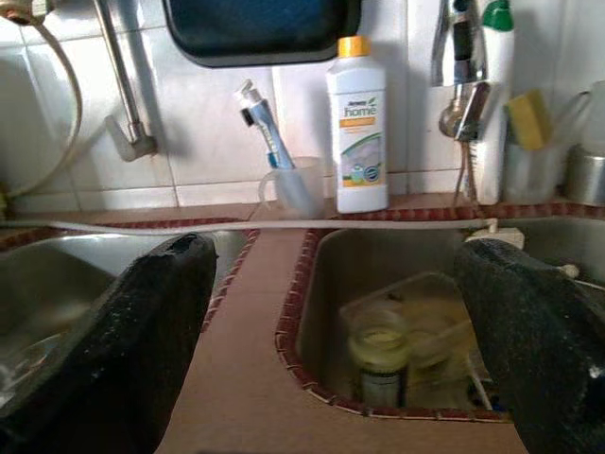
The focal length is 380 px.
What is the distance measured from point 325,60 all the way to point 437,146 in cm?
19.9

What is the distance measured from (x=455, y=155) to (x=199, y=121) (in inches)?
15.15

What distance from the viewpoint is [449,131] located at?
511 mm

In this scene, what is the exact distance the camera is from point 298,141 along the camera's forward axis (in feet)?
1.877

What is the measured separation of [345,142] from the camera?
0.486 m

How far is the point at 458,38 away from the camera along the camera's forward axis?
335 mm

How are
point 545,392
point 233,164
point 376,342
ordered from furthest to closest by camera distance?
1. point 233,164
2. point 376,342
3. point 545,392

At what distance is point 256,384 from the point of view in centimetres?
24.9

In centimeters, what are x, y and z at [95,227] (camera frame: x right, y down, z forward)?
(-32.4, 0.8, 59.2)

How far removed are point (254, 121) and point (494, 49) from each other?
0.957ft

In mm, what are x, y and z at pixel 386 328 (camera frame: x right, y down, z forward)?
(73, 92, 329)

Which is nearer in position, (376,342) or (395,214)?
(376,342)

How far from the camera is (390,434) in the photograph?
202mm

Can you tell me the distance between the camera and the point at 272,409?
228mm

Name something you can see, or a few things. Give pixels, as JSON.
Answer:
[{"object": "glass jar", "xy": [379, 359]}]

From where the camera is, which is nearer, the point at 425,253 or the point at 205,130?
the point at 425,253

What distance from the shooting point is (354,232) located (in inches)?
19.77

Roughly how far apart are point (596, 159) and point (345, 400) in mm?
446
